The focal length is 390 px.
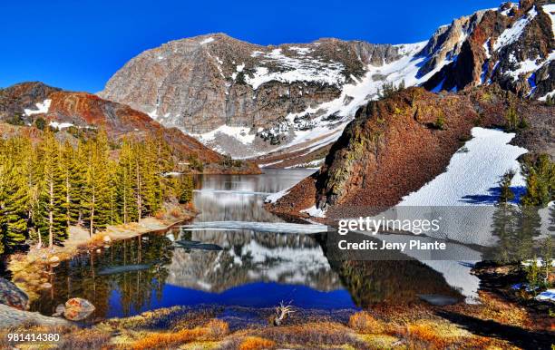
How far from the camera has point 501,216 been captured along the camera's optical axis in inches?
1545

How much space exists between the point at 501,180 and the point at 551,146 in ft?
39.7

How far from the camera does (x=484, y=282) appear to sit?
33.3 m

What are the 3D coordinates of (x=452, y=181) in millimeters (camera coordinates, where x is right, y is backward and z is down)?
(26215, -58094, 1016)

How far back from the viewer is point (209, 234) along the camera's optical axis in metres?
56.7

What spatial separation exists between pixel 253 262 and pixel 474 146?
4380cm

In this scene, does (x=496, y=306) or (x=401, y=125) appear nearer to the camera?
(x=496, y=306)

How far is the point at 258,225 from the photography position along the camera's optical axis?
206 ft

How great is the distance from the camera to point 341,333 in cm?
2308

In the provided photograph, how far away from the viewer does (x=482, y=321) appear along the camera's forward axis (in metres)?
25.2

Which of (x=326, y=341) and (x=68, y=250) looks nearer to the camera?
(x=326, y=341)

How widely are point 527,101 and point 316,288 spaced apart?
215 ft

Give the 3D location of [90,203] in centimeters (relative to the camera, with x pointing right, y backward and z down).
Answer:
(-2360, -4900, 360)

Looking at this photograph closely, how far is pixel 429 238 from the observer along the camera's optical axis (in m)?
49.3

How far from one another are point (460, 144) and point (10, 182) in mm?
64084

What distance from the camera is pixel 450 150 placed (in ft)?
217

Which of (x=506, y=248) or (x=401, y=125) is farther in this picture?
(x=401, y=125)

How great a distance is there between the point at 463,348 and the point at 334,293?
12325 millimetres

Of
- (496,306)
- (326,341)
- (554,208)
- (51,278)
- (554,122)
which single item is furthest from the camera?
(554,122)

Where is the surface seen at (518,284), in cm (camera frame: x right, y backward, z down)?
(1972, -3184, 895)

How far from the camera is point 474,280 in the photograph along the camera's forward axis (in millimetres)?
33906

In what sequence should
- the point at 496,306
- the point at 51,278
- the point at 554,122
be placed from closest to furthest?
the point at 496,306, the point at 51,278, the point at 554,122

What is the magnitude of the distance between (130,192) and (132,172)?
3.73 metres
